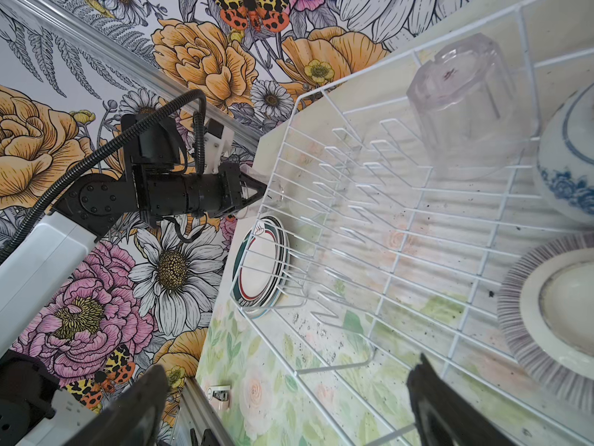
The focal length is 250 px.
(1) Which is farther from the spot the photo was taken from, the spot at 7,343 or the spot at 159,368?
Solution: the spot at 7,343
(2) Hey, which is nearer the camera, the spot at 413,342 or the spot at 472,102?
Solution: the spot at 472,102
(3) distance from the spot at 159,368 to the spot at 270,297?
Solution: 379 millimetres
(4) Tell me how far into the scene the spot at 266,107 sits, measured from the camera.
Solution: 716 millimetres
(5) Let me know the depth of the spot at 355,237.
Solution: 383 millimetres
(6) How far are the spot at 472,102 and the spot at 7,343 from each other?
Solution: 500 millimetres
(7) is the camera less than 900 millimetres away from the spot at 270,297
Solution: yes
